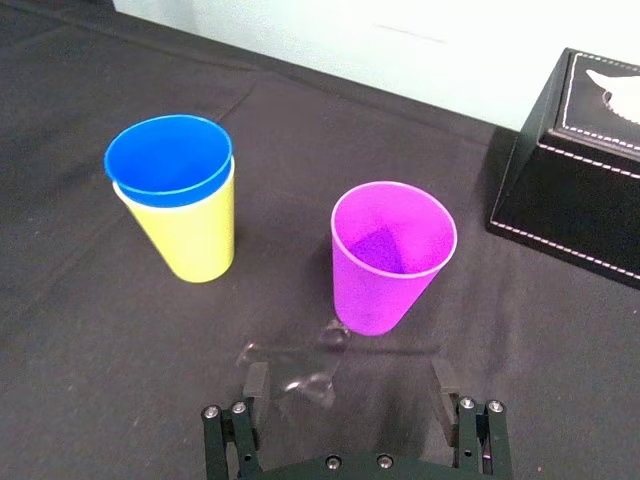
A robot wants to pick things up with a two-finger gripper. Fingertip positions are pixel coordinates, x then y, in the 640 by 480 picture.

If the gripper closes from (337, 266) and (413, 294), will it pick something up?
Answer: No

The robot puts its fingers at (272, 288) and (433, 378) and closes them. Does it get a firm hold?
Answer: No

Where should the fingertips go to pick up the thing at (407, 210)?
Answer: [[311, 237], [458, 282]]

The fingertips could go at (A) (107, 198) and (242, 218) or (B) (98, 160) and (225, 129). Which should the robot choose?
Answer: A

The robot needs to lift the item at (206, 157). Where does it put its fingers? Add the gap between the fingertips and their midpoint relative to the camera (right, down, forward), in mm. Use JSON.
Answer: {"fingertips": [[102, 211], [253, 174]], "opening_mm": 86, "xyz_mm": [-82, -32, 227]}

